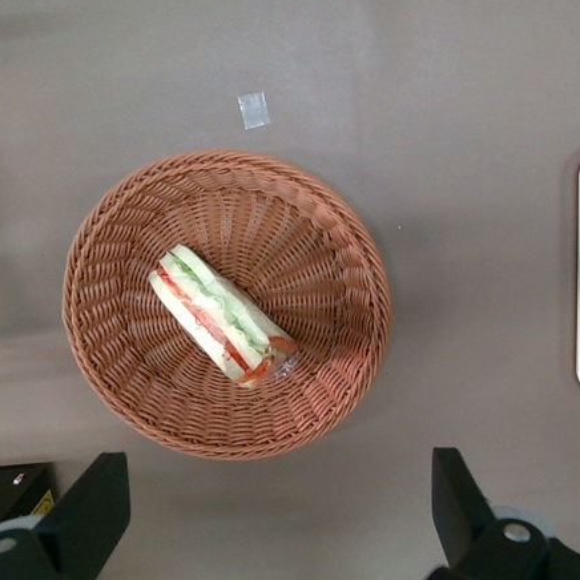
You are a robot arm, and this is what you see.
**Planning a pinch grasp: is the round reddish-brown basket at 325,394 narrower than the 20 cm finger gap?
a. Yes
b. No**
b

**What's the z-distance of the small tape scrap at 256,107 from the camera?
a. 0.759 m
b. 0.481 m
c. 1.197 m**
b

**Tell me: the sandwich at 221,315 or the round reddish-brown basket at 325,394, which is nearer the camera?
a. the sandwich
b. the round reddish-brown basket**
a

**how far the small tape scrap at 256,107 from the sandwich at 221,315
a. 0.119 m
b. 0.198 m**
b

